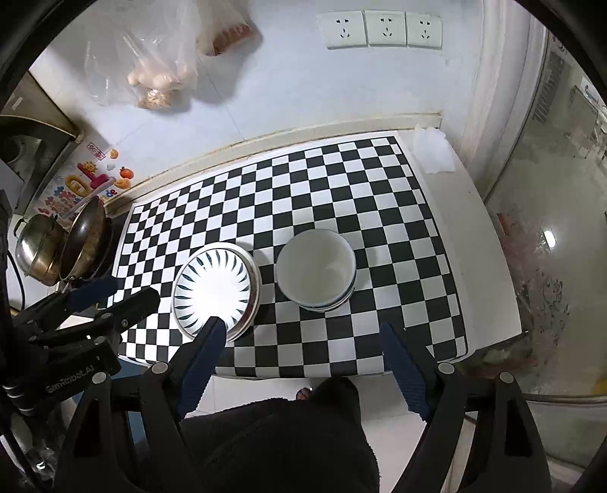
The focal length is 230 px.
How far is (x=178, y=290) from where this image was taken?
421 millimetres

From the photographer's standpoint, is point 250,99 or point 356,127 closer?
point 250,99

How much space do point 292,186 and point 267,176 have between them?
0.08 metres

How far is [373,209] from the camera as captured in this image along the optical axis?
0.44m

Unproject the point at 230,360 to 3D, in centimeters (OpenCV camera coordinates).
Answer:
(-12.9, 18.8, 38.3)

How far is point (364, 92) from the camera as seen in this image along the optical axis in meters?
0.43

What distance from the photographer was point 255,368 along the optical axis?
368 mm

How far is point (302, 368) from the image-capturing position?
0.35 meters

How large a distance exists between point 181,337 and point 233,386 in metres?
0.85

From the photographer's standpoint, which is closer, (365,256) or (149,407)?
(149,407)

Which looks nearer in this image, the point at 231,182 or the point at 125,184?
the point at 231,182

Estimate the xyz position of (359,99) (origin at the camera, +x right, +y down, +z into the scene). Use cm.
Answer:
(13.9, -37.6, 45.1)

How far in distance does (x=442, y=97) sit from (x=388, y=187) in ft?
1.03

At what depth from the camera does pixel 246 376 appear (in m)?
0.37

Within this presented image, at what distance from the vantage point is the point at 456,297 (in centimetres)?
33.4

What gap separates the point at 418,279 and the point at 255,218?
0.35 metres

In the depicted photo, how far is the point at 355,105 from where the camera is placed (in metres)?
0.47
